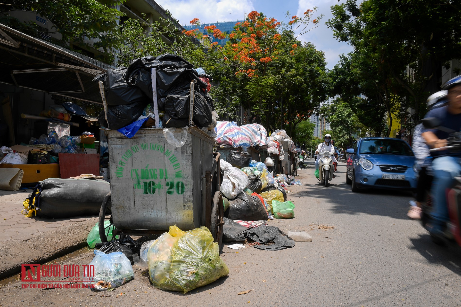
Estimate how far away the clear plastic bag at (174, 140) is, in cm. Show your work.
Endpoints: (163, 132), (187, 132)
True span ≈ 26.7 cm
Apparent span = 187 − 163 = 24 px
Focal length ≈ 300 px
Distance from the camera = focal length × true span / apparent span = 300 × 26.7 / 24 = 333.8 cm
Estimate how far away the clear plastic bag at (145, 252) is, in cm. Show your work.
Endpoints: (150, 240), (142, 262)
True span ≈ 26.1 cm
Apparent span = √((150 − 142)² + (262 − 240)²) = 23 px
Distance from the camera = focal length × true span / apparent span = 300 × 26.1 / 23 = 340.4 cm
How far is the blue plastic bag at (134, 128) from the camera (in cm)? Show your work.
Endpoints: (119, 132), (148, 118)
True span ≈ 35.9 cm
Apparent span = √((148 − 119)² + (132 − 118)²) = 32 px
Distance from the camera = focal length × true span / apparent span = 300 × 35.9 / 32 = 336.6 cm
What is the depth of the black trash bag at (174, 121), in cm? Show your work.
Endpoints: (162, 120), (188, 122)
True span ≈ 28.5 cm
Apparent span = √((188 − 162)² + (122 − 120)²) = 26 px
Distance from the camera = focal length × true span / apparent span = 300 × 28.5 / 26 = 328.8 cm
